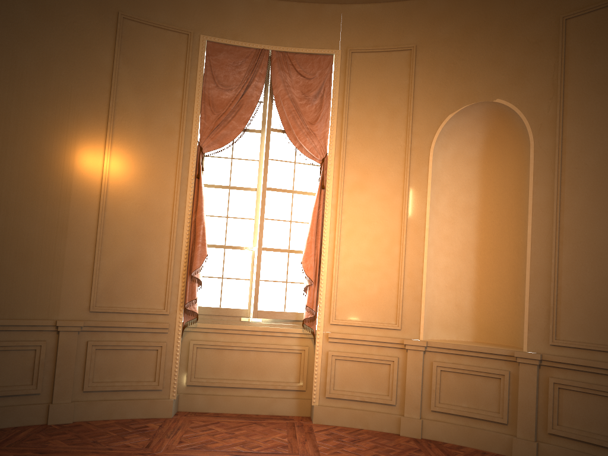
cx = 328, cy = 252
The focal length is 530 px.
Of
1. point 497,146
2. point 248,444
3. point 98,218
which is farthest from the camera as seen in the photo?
point 497,146

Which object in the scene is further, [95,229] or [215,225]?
[215,225]

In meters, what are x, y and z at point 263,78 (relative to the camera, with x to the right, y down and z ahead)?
(-0.67, -1.78, 5.39)

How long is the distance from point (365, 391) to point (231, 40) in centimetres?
375

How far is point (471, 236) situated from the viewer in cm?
526

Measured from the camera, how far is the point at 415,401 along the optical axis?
4.88 m

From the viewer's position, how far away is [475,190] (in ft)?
17.4

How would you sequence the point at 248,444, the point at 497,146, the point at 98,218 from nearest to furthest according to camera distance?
the point at 248,444
the point at 98,218
the point at 497,146

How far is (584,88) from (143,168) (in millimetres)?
3974

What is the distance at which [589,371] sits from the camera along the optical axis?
13.4ft

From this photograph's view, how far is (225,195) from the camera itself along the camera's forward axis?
18.0 feet

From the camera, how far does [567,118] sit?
14.5ft

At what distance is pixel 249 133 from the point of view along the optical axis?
5.54 meters

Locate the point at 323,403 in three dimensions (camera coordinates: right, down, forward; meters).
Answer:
(-0.04, 1.48, 5.15)

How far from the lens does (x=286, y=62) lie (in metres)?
5.43

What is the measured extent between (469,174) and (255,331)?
270 centimetres

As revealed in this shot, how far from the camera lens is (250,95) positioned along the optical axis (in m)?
5.34

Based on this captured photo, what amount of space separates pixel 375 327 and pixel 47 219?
123 inches

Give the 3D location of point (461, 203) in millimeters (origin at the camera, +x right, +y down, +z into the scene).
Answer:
(1333, -486, 5290)

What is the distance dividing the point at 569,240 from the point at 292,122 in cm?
283

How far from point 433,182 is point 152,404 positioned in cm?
340

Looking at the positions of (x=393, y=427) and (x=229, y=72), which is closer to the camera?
(x=393, y=427)
